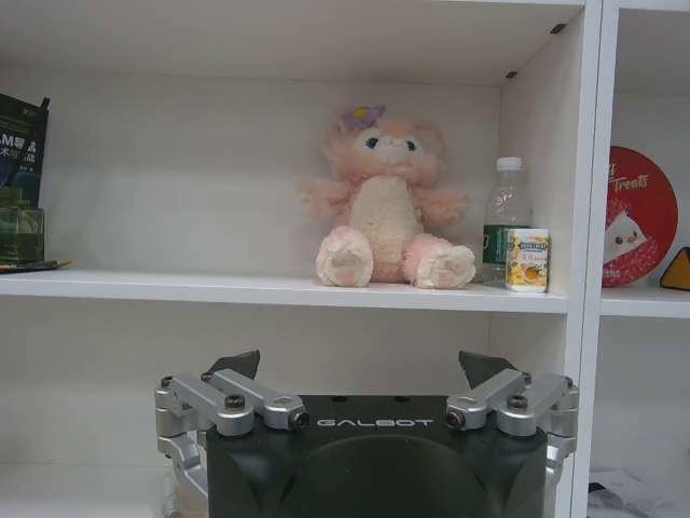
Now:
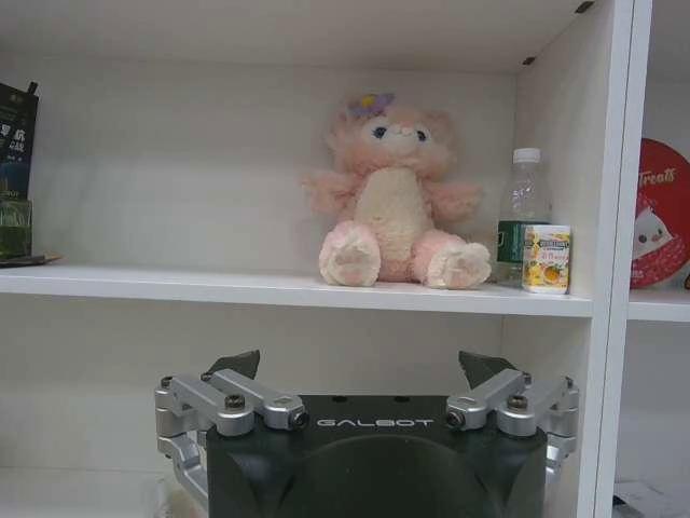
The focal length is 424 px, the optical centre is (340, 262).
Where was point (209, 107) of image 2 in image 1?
[211, 119]
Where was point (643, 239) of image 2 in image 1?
[619, 240]
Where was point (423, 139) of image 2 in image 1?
[412, 149]
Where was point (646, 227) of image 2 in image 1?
[621, 229]
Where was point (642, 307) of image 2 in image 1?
[614, 303]
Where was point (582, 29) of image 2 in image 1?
[557, 48]
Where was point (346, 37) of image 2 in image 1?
[340, 54]
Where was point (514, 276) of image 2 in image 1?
[498, 276]
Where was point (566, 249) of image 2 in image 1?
[545, 251]
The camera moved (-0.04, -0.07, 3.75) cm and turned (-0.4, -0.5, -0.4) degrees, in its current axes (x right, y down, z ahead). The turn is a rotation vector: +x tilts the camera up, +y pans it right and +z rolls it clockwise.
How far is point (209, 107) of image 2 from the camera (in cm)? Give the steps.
In image 1: (211, 119)
Lens distortion: small
With the camera's turn undone = (211, 119) rotated by (0.4, 0.5, 0.4) degrees = (216, 115)
Parallax in y = 115 − 107 = 8 px, too small to triangulate
Estimated depth ≈ 66.6 cm
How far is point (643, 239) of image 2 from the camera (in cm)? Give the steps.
In image 1: (619, 240)
Lens distortion: small
With the camera's turn undone = (619, 240) rotated by (0.4, 0.5, 0.4) degrees = (625, 239)
Parallax in x = 625 − 643 = -18 px
Pixels from centre = 625 − 340 = 285 px
Depth = (focal length × move right − pixels from centre × move ahead) ÷ parallax = (424 × (-0.04) − 285 × 3.75) ÷ (-18) = (-16.96 − 1068.75) ÷ (-18) = -1085.71 ÷ (-18) = 60.3 cm
